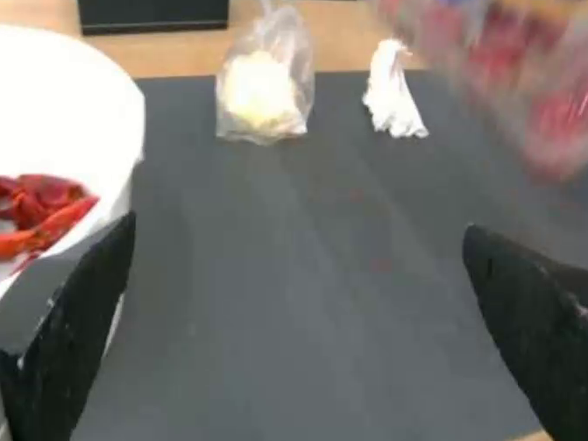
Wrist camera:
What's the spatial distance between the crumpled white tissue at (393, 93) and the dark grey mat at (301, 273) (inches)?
9.1

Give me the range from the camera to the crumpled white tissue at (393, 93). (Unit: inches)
18.3

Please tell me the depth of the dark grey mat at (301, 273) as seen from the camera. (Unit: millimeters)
303

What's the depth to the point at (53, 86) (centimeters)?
27.2

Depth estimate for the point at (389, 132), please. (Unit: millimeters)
463

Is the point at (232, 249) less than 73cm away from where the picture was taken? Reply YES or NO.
YES

